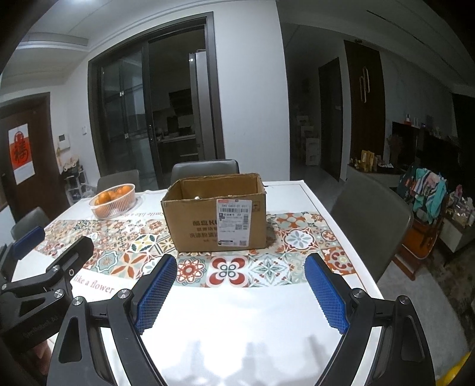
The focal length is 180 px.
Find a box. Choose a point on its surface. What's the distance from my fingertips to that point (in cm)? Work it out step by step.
Where the fingertips would meet: at (241, 255), depth ≈ 12.9 cm
Box: at (195, 227), depth ≈ 40.7 cm
Forward = object depth − fingertip depth = 40.7 − 12.9 = 27.8 cm
Right of the fingertips ≈ -10.3 cm
Down from the fingertips ≈ 1.5 cm
Distance = √(forward² + right² + down²) = √(27.8² + (-10.3)² + 1.5²) = 29.7 cm
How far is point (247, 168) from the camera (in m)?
1.652
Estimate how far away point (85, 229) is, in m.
0.573
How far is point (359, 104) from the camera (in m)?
1.848
